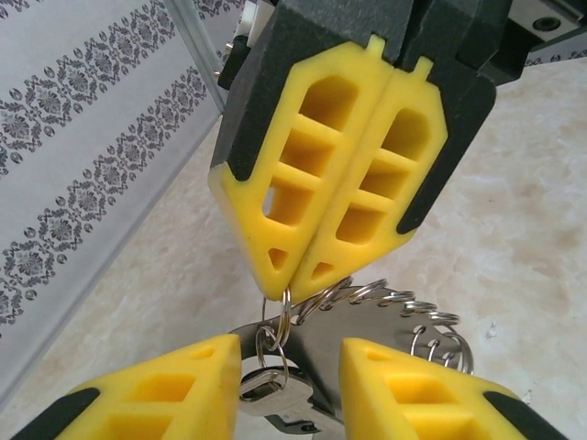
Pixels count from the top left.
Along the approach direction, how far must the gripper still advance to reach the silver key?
1.1 centimeters
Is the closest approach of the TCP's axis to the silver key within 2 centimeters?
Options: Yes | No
No
